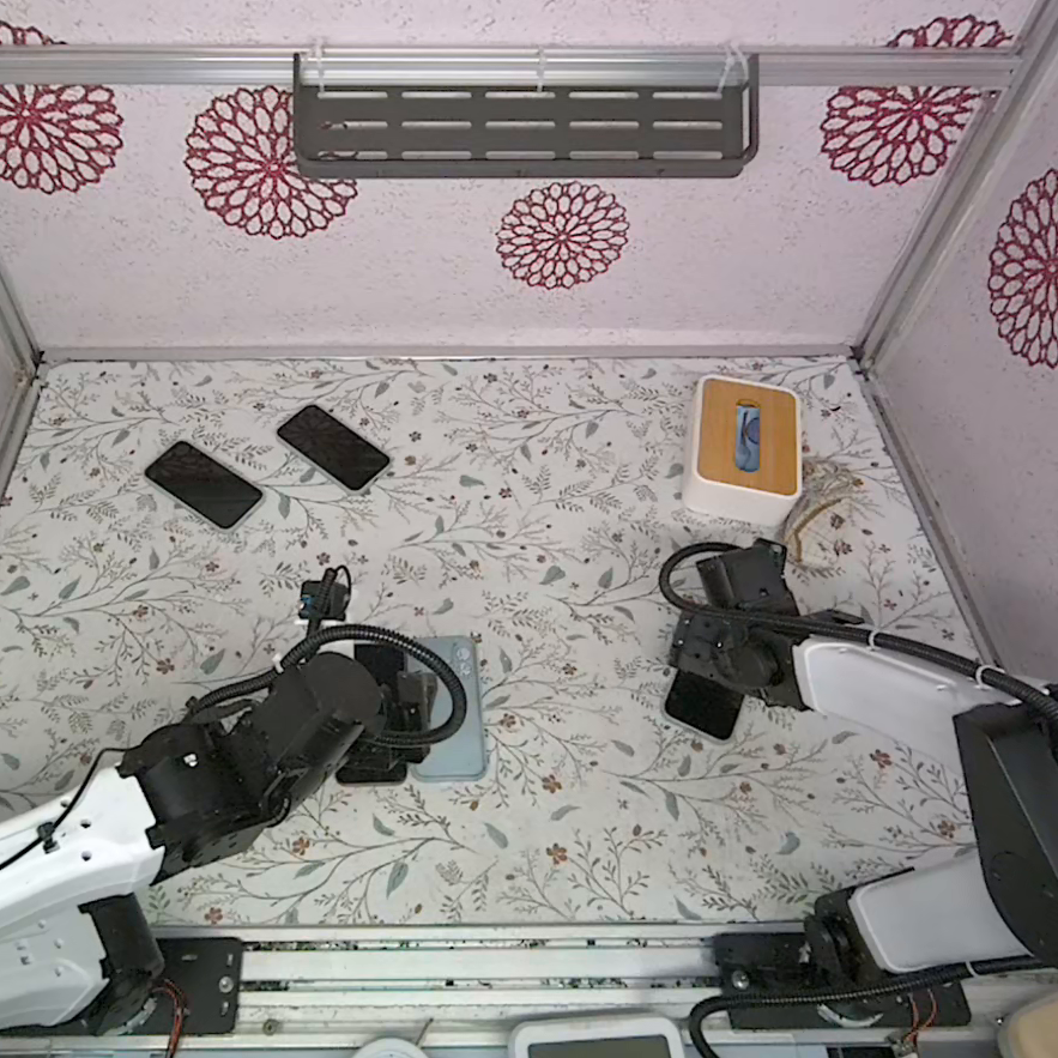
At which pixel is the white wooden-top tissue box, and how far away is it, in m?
(748, 435), 1.109 m
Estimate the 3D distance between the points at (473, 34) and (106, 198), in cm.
48.0
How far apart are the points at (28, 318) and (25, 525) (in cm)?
32.6
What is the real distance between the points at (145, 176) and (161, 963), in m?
0.820
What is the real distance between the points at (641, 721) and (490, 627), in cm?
18.2
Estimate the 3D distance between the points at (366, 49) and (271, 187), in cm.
22.2
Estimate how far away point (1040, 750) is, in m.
0.466
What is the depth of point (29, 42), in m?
0.936
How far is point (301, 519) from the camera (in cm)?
106.5
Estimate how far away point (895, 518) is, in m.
1.079
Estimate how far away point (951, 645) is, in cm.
96.7
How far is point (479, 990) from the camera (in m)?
0.770
